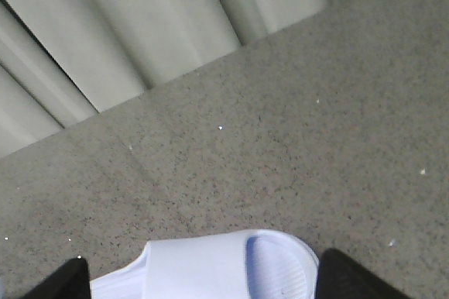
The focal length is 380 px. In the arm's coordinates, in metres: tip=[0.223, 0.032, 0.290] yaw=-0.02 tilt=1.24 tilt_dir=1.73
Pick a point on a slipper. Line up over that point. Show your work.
Slipper: at (226, 298)
Spot straight below the gripper: below the picture
Error right in the picture ≈ -0.047 m
Error up in the picture ≈ 0.071 m
Picture right, in the arm's axes = (cos(yaw), sin(yaw)) = (cos(-0.02), sin(-0.02)) = (1.000, -0.020)
Picture up, in the arm's axes = (-sin(yaw), cos(yaw)) = (0.020, 1.000)
Move = error right · picture right + error up · picture up = -0.047 · (1.000, -0.020) + 0.071 · (0.020, 1.000) = (-0.046, 0.072) m
Target = tip + move = (0.223, 0.032) + (-0.046, 0.072) = (0.177, 0.104) m
Distance to move = √((-0.046)² + 0.072²) = 0.085 m
Already lined up (within 0.02 m)? 0.085 ≥ 0.02, so no
